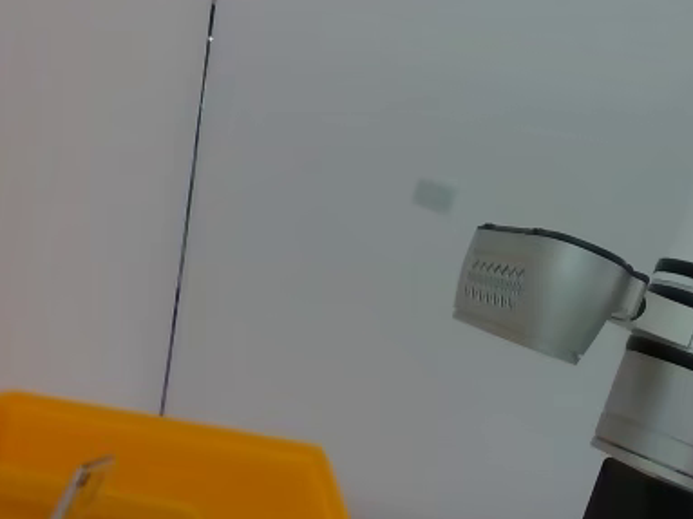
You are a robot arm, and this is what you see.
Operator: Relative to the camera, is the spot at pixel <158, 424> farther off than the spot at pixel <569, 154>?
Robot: no
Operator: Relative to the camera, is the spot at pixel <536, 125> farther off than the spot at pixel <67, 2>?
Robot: yes
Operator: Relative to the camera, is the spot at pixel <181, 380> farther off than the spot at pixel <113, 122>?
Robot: yes
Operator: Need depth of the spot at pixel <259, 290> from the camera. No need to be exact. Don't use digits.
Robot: eighty-nine centimetres
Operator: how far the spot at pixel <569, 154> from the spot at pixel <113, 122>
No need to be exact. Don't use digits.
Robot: thirty-three centimetres
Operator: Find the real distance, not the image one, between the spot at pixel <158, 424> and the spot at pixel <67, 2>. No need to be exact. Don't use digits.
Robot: twenty-nine centimetres
